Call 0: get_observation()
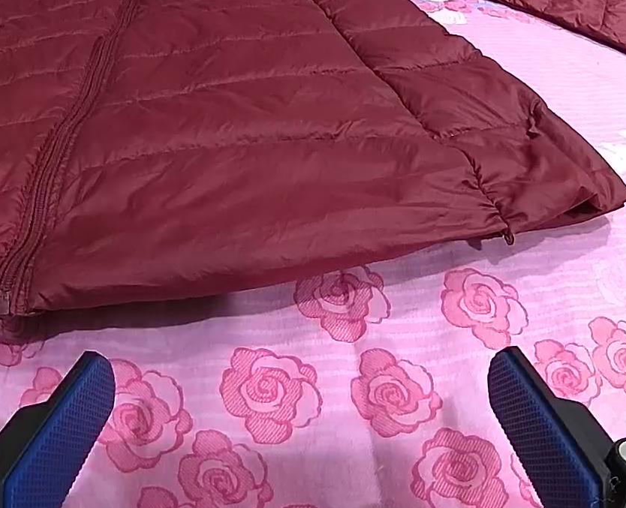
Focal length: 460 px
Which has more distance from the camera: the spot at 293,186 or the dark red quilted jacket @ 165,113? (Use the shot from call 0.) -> dark red quilted jacket @ 165,113
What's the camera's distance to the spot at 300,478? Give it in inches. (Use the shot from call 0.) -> 6.0
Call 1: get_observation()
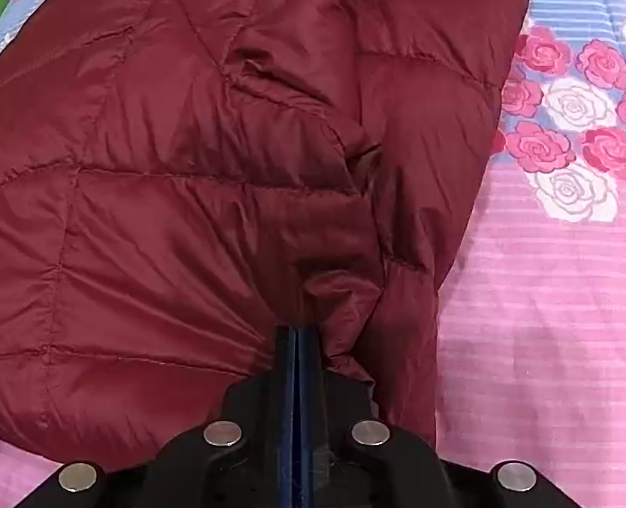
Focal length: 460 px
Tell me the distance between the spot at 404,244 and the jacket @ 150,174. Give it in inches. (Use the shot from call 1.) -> 2.5
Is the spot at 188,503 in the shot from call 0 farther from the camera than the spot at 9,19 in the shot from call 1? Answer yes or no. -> No
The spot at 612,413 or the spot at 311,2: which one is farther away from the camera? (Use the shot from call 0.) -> spot at 311,2
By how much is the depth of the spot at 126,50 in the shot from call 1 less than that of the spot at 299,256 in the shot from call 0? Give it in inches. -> 2.8
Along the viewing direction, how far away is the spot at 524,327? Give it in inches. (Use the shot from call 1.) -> 5.6
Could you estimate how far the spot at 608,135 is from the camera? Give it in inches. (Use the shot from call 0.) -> 11.1
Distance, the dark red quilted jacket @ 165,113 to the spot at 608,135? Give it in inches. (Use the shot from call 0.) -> 12.0
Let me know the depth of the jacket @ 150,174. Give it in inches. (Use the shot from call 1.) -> 4.2
